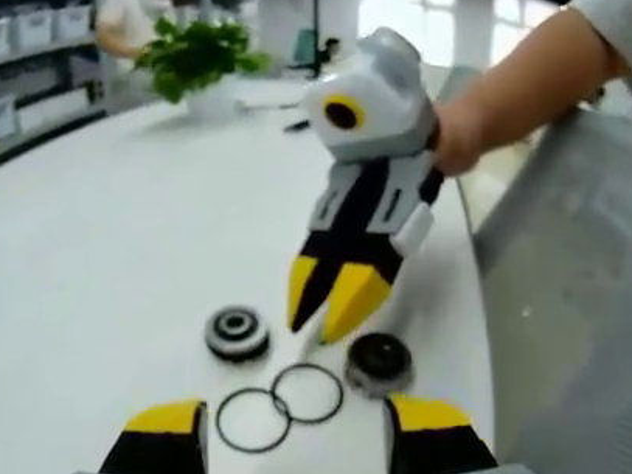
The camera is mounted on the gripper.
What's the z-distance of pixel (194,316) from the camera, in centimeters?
23.3

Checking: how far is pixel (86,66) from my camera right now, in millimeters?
2026

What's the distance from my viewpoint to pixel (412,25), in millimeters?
3662

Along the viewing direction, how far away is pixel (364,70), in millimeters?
178

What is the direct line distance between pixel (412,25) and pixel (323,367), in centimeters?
472.2

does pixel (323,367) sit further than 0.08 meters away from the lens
Yes

